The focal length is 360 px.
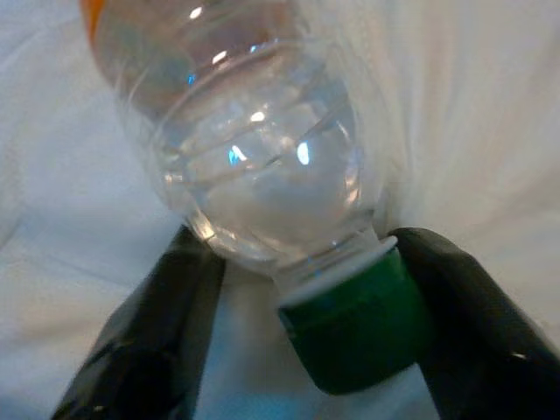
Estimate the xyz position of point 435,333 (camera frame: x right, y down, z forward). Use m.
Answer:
(0.031, 0.025, 0.068)

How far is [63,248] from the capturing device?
0.102 m

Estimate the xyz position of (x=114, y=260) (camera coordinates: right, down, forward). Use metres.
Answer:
(-0.046, 0.016, 0.100)

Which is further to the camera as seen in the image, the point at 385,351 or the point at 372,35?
the point at 372,35

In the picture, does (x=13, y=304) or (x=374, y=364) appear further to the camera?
(x=13, y=304)

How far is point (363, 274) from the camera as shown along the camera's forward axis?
71 millimetres

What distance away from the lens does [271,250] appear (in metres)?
0.080

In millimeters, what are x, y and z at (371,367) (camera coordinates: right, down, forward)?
(20, 35, 75)

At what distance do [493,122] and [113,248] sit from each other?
0.383 ft

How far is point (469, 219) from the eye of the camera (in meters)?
0.103

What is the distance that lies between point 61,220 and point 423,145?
0.357 ft

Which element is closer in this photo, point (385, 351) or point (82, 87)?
point (385, 351)

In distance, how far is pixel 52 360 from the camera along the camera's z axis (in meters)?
0.099

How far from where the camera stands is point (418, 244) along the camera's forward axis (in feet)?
0.245

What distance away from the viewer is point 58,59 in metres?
0.109

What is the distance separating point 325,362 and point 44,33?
0.123 meters

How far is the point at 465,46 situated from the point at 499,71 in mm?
13

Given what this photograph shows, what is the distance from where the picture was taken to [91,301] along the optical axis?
9.8 cm

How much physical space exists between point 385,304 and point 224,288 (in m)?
0.044

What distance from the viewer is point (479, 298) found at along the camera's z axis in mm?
63
